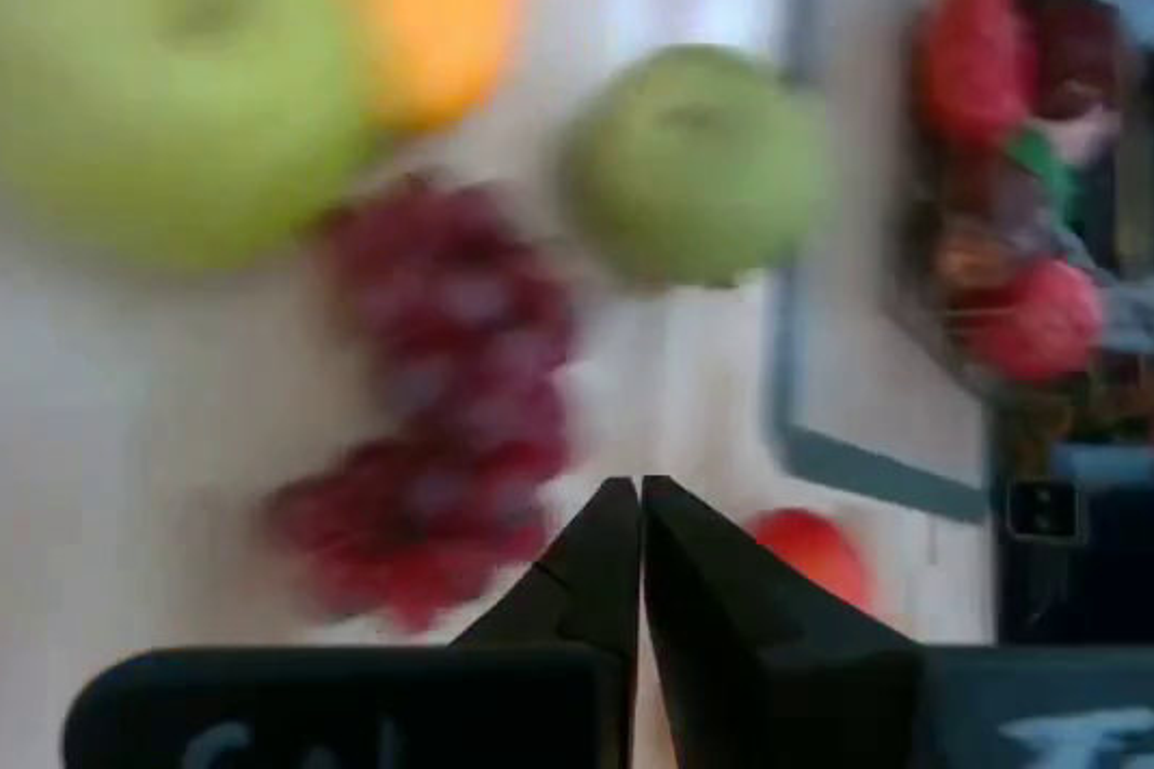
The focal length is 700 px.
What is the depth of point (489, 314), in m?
0.17
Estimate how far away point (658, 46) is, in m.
0.29
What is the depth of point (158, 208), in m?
0.12
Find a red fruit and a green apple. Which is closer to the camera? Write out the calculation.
Red fruit: at (798, 534), depth ≈ 26.5 cm
Green apple: at (160, 109), depth ≈ 10.9 cm
Comparison: 10.9 < 26.5
Closer: green apple
